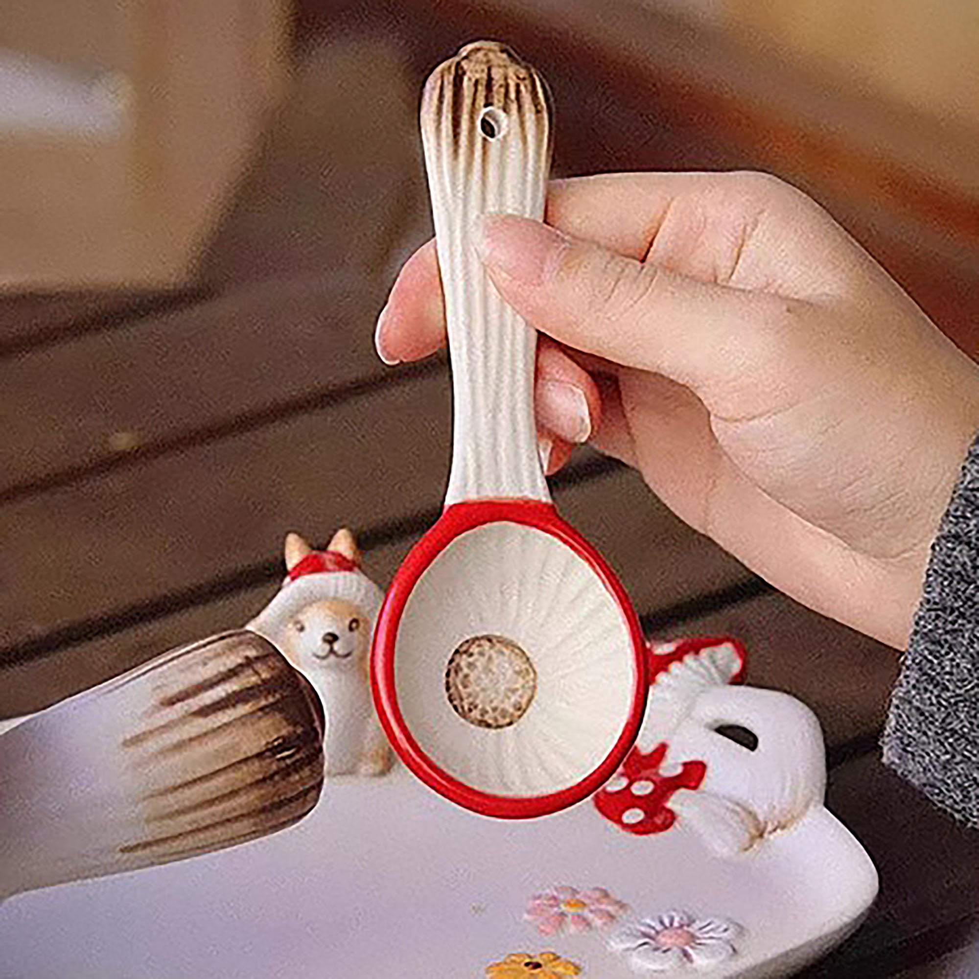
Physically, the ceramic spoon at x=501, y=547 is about one hundred forty-four millimetres in length.
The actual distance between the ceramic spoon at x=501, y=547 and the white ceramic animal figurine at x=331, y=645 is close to seventy-six millimetres.
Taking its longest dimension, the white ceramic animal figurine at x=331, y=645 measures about fifty-two millimetres.
